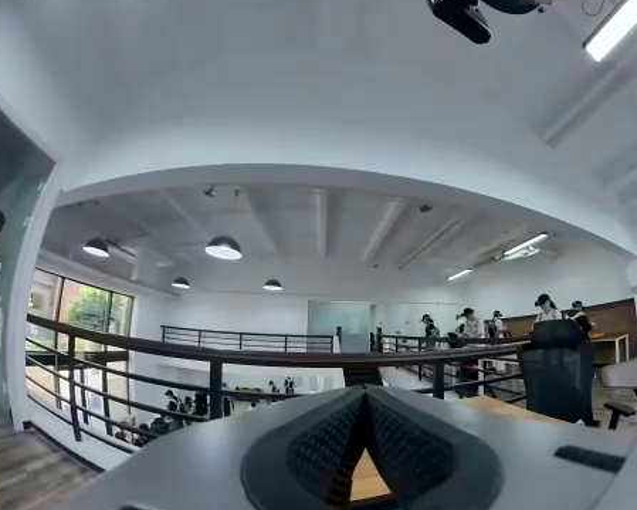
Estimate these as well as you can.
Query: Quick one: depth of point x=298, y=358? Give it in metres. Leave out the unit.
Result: 1.03
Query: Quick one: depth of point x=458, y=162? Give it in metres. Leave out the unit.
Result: 1.46
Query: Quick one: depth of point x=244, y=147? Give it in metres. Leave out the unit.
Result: 1.47
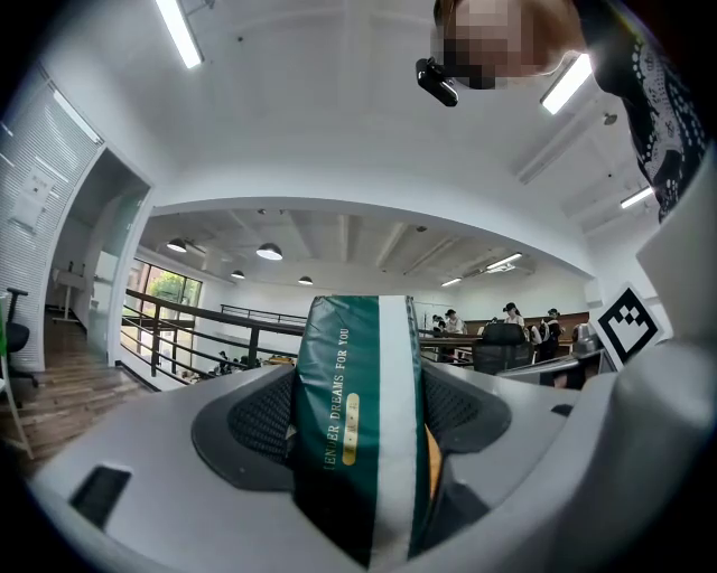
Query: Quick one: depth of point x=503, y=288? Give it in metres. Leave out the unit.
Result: 4.57
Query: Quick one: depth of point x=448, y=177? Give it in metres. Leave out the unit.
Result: 1.68
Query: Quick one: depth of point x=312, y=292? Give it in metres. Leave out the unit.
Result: 6.64
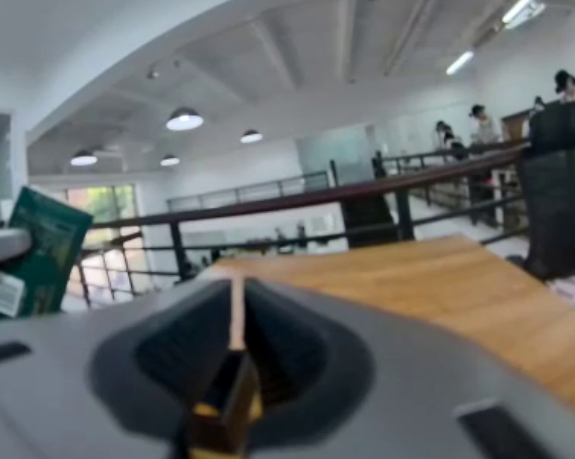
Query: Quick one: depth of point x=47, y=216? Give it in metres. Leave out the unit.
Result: 0.15
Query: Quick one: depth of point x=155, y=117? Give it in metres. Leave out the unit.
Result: 5.03
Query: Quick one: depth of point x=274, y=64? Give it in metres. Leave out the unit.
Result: 4.16
